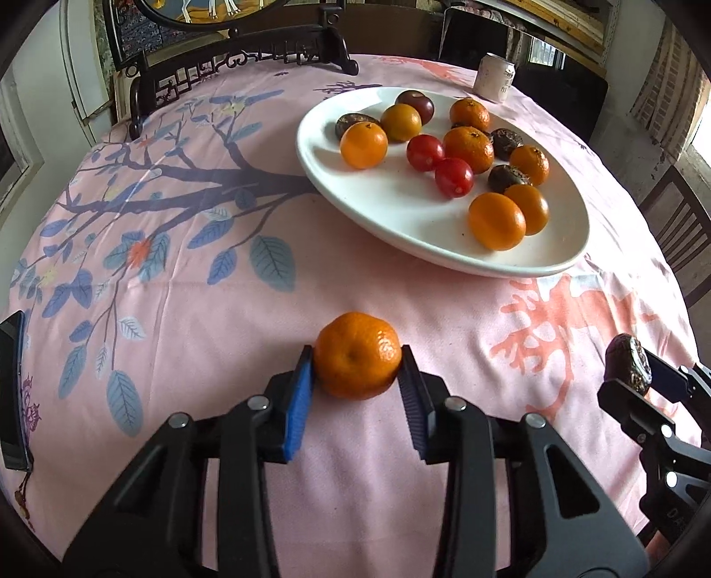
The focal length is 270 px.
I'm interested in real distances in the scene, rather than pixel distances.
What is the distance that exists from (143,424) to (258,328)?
91mm

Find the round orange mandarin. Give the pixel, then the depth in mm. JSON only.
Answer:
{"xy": [358, 354], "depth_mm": 105}

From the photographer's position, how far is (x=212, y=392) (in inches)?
4.58

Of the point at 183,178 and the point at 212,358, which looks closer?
the point at 212,358

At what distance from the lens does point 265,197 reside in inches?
7.35

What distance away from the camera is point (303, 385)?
0.314 feet

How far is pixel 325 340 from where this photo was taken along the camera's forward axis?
0.109 metres

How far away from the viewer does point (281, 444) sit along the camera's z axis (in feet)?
0.214

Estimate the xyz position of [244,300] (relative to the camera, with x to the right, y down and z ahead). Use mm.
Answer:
(-62, 10, 145)

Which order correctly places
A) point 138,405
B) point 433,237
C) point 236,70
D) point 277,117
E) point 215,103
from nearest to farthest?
point 138,405 → point 433,237 → point 277,117 → point 215,103 → point 236,70

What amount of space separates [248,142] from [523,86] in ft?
4.183

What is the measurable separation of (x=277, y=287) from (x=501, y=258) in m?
0.141

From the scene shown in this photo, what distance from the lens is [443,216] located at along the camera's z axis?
17.9cm

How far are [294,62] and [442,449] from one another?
1.842ft

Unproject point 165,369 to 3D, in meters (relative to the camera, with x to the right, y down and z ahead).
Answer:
(-0.105, 0.048, 0.118)

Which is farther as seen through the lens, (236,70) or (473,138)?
(236,70)

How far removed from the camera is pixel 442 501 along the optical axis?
0.095 meters

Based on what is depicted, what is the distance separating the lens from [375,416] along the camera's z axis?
118 mm
